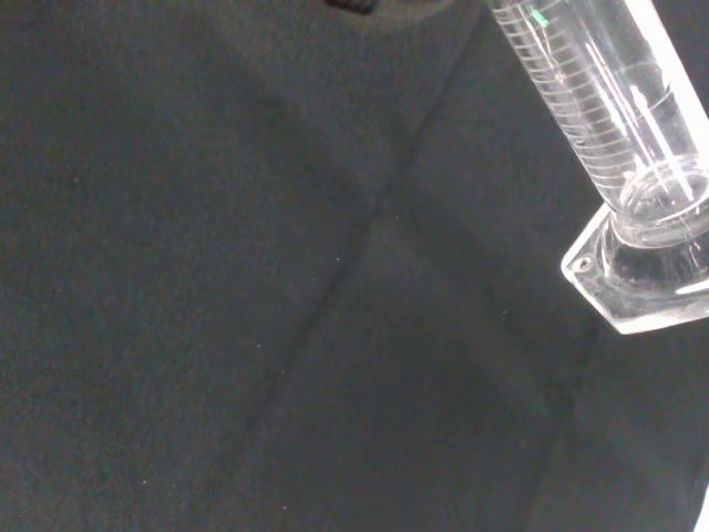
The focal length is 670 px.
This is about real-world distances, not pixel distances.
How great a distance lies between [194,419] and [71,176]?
0.11m

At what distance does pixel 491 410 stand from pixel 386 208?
0.493 ft

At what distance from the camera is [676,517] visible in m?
0.59

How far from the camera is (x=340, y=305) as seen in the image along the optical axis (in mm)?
324

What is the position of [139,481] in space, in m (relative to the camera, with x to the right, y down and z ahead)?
(-0.084, 0.083, 0.262)

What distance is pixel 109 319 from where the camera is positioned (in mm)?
250

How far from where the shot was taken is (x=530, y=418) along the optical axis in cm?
43.6

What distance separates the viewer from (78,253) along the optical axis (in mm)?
242

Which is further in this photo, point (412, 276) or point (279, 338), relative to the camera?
point (412, 276)

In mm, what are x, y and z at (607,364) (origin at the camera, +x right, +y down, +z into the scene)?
(182, 71, 498)

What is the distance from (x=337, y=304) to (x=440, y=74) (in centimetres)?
13.6

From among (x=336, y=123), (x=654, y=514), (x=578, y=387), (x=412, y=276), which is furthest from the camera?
(x=654, y=514)

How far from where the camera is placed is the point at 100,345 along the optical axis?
249mm

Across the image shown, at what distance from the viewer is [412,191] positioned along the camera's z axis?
1.154 ft

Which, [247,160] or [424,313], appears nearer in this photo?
[247,160]

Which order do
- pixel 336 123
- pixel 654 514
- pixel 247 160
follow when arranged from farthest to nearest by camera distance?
pixel 654 514 > pixel 336 123 > pixel 247 160

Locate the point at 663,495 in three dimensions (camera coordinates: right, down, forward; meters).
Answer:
(0.256, 0.192, 0.573)

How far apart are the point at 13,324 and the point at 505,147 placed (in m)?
0.28

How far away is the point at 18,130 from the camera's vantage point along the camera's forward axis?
226 millimetres

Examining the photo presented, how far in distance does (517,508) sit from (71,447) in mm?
291

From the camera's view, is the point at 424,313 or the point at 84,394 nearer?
the point at 84,394

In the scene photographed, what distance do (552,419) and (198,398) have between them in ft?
0.88

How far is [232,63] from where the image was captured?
10.91 inches
